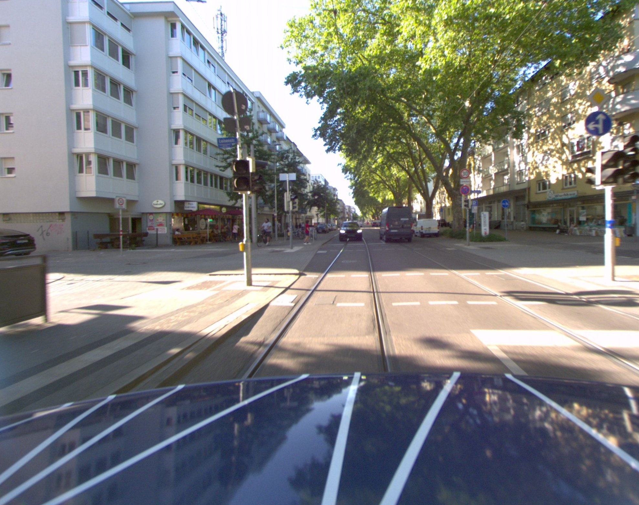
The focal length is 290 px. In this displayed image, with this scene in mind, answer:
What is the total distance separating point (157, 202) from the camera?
23.0m

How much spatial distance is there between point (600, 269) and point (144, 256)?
20.5 m

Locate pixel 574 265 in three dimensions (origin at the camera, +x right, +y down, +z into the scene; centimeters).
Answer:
(878, 48, 906)

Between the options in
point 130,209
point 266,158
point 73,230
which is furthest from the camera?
point 266,158

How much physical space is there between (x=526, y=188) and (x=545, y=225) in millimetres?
5150

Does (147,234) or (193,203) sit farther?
(193,203)

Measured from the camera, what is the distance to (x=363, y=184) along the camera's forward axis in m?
58.3

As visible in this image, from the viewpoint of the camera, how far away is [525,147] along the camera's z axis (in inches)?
1159

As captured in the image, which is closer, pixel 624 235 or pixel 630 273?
pixel 630 273

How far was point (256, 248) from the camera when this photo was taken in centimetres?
2028

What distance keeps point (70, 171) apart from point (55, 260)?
246 inches

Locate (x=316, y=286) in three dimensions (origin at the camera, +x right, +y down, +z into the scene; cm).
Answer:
(1, 89, 811)

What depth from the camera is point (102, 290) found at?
8744 mm

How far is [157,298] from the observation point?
23.8ft

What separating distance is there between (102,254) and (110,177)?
5.49m

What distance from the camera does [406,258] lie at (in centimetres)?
1276

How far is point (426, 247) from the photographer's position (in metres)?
17.3

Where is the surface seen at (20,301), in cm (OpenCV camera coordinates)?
(-387, 61, 454)

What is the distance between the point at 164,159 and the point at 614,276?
2595 centimetres

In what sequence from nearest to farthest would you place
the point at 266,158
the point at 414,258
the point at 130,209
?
the point at 414,258, the point at 130,209, the point at 266,158

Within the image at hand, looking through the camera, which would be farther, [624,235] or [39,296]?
[624,235]

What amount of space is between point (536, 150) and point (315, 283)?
106ft

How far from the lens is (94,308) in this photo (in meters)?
6.80
